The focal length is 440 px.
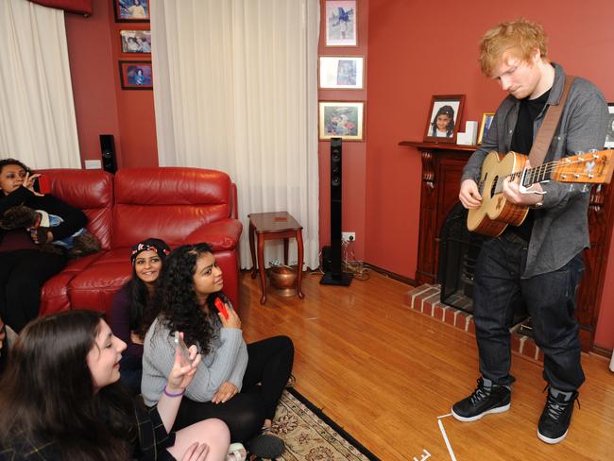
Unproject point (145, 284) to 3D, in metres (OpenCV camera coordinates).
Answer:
(-0.76, 0.26, 2.08)

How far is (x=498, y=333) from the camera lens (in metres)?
1.94

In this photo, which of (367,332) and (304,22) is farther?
(304,22)

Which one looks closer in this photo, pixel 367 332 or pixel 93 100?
pixel 367 332

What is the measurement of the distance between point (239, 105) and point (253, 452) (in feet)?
8.88

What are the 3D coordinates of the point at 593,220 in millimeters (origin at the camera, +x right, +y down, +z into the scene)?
(1509, -52, 2322)

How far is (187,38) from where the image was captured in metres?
3.49

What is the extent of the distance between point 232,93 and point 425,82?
154 cm

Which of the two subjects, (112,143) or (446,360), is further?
(112,143)

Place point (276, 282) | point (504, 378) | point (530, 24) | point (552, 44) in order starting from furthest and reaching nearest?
1. point (276, 282)
2. point (552, 44)
3. point (504, 378)
4. point (530, 24)

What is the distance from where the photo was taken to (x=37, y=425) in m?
0.97

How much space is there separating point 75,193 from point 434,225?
259 centimetres

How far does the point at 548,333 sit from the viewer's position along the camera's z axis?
176cm

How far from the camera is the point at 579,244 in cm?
164

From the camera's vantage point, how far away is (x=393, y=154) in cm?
353

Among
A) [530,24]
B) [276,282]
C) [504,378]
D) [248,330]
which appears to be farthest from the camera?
[276,282]

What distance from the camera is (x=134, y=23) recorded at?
365cm

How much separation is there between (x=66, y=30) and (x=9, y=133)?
3.09 feet

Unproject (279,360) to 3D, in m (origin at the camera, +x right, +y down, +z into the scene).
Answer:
(-0.13, 0.60, 2.03)

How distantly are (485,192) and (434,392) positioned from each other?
104cm

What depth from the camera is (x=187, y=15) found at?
345 cm

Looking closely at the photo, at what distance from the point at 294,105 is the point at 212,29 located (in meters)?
0.87

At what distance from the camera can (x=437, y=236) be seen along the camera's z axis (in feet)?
10.7
